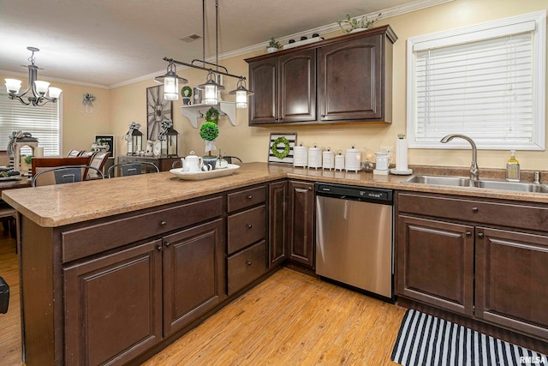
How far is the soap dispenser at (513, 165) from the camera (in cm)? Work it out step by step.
Opposite edges: (513, 150), (513, 181)
Physical span ≈ 23.5 cm
Span in pixels = 181 − 150 = 31 px
Focal length ≈ 300 px
Depth = focal length × physical span ÷ span in pixels = 300 × 23.5 ÷ 31 = 227.4 cm
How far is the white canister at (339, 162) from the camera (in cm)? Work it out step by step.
Opposite edges: (340, 151), (339, 171)
Physical span ≈ 19.3 cm
Span in pixels = √((340 − 339)² + (171 − 151)²) = 20 px
Depth = focal length × physical span ÷ span in pixels = 300 × 19.3 ÷ 20 = 289.5 cm
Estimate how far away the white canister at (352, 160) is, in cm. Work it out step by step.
Opposite edges: (353, 146), (353, 171)
Physical span ≈ 24.2 cm
Span in pixels = 171 − 146 = 25 px
Depth = focal length × physical span ÷ span in pixels = 300 × 24.2 ÷ 25 = 290.4 cm
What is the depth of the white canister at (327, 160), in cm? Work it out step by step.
Opposite edges: (328, 147), (328, 169)
Physical span ≈ 22.5 cm
Span in pixels = 169 − 147 = 22 px
Depth = focal length × physical span ÷ span in pixels = 300 × 22.5 ÷ 22 = 306.8 cm
